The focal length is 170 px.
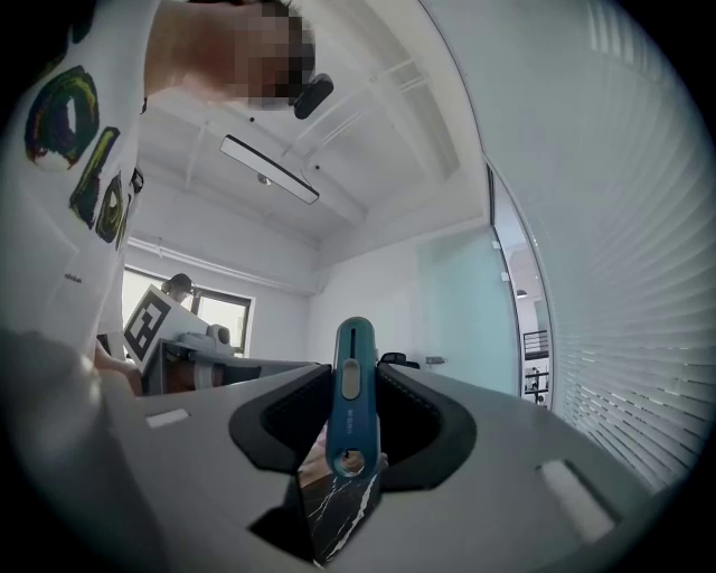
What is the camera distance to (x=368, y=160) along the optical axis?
2.029 metres

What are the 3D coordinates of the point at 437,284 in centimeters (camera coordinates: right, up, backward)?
(85.1, -2.3, -171.5)

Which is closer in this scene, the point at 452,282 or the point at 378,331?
the point at 452,282

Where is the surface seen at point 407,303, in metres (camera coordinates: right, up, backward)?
(0.562, -0.243, -1.883)

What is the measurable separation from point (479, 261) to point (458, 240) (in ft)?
1.115

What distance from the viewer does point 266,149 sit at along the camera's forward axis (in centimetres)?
153.6

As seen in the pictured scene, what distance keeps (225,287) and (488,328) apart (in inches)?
134.10

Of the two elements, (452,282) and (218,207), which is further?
(218,207)

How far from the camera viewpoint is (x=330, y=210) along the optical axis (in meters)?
2.763

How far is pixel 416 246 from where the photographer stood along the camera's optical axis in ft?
6.538

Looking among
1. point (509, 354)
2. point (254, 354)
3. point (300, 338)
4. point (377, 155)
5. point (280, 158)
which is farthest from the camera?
point (300, 338)

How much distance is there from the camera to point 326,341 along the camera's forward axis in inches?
101.59

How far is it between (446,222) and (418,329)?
1358 mm

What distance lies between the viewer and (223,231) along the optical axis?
2.118 meters

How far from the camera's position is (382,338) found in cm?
197.9

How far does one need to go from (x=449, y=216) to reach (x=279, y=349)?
3.283 meters

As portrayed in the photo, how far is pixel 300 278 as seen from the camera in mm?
2985
